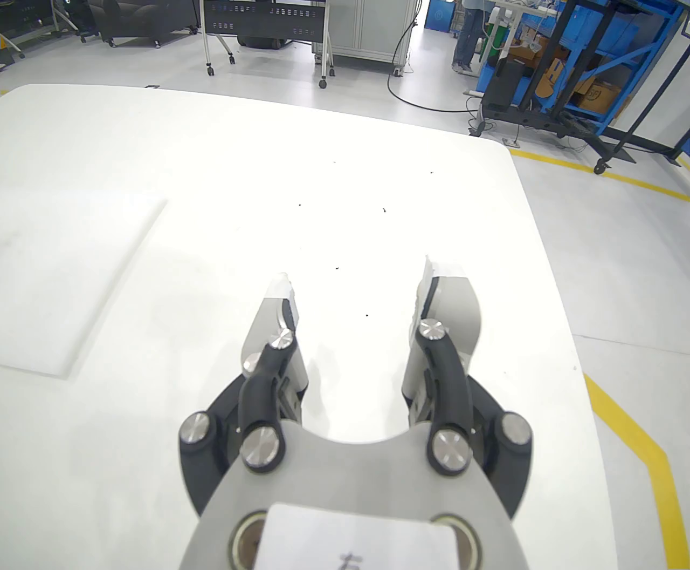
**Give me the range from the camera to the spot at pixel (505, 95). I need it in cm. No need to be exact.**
About 174 centimetres

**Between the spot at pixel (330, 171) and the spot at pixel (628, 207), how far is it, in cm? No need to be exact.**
About 210 centimetres

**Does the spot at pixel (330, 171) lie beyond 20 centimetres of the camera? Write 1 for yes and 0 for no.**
1

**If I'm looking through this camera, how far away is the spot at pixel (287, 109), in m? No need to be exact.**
About 0.44 metres

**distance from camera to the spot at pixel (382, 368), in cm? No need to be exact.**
About 20 centimetres

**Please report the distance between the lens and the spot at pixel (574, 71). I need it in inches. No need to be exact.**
About 64 inches

